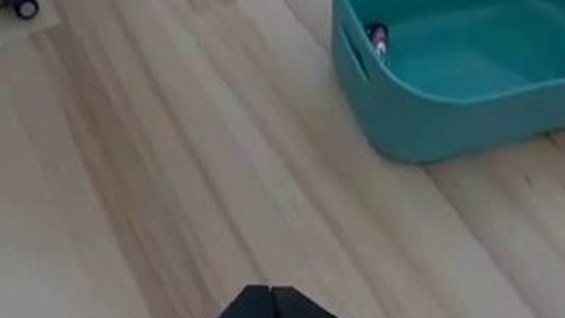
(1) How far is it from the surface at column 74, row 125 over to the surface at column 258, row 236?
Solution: 110mm
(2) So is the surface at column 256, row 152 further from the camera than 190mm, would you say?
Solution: yep
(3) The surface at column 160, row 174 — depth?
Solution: 273mm
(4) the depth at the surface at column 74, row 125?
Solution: 284mm
